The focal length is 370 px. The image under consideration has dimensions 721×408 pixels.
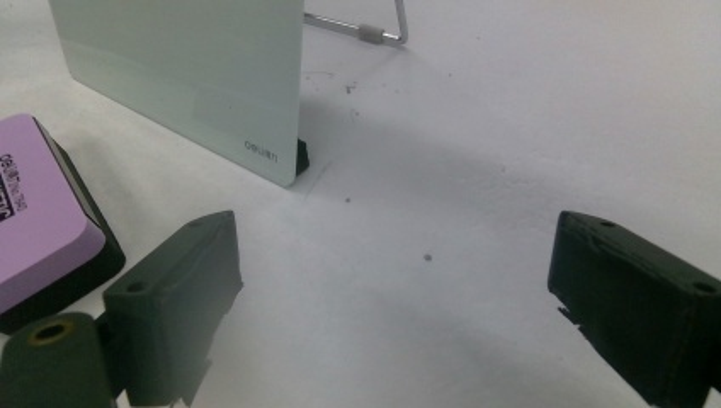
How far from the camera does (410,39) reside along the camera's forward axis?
10.41 inches

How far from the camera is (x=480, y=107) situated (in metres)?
0.212

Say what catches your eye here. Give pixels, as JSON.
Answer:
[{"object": "wire stand", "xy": [374, 31]}]

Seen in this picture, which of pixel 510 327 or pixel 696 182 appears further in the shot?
pixel 696 182

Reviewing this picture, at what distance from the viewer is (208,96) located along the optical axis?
0.185 metres

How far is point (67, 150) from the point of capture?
0.216m

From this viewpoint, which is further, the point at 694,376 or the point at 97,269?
the point at 97,269

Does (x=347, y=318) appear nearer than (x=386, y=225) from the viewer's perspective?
Yes

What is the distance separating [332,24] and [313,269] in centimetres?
21.1

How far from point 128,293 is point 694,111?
0.870 ft

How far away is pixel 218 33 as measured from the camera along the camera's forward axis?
16.3 centimetres

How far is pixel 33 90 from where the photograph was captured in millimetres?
260

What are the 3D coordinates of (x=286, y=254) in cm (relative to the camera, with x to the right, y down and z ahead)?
(-3.1, 2.2, 15.9)

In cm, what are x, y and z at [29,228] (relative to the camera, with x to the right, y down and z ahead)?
(-12.8, 1.0, 14.2)

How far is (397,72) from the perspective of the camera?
241 millimetres

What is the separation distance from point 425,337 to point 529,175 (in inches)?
3.75

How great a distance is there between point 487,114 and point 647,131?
8.1 centimetres

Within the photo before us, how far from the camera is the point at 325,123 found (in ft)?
0.700
